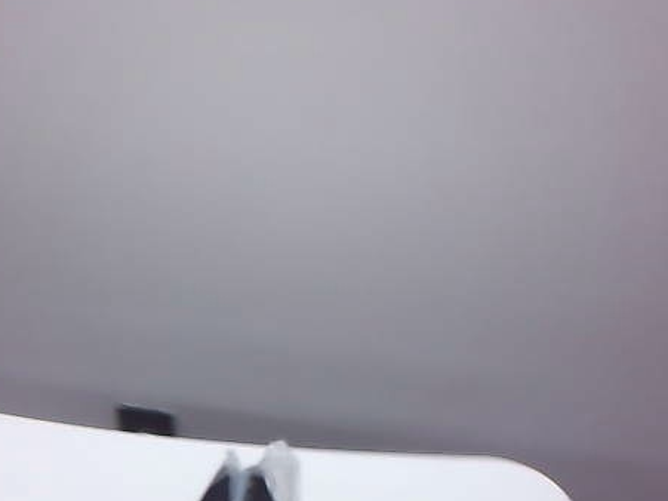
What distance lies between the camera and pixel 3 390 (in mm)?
1004

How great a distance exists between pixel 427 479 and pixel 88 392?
637 millimetres

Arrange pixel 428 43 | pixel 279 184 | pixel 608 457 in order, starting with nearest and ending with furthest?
pixel 428 43 → pixel 279 184 → pixel 608 457

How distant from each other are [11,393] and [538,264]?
0.778 m

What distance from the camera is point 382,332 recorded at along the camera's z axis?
841 millimetres

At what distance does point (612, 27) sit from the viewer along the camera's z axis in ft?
2.123

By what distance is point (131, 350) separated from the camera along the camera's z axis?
3.039ft

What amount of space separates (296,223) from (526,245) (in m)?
0.260

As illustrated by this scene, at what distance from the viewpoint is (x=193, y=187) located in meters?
0.802

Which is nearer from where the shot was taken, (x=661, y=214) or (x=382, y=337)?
(x=661, y=214)

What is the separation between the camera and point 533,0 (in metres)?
0.649

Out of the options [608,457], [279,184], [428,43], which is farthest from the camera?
[608,457]

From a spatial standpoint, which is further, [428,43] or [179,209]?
[179,209]

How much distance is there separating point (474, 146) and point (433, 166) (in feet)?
0.160

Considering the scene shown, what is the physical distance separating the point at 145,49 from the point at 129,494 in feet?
1.572

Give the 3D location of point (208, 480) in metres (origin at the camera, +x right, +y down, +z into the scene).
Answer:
(-0.092, 0.167, 0.494)

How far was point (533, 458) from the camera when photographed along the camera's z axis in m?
0.883

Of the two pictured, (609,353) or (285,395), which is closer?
(609,353)

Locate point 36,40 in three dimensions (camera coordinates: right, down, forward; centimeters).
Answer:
(-34.5, -24.3, 75.8)

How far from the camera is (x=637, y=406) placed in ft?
2.701

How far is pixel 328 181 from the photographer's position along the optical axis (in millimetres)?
767

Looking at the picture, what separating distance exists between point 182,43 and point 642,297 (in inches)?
22.64

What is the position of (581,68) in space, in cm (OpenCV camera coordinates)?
(24.1, -17.8, 66.8)
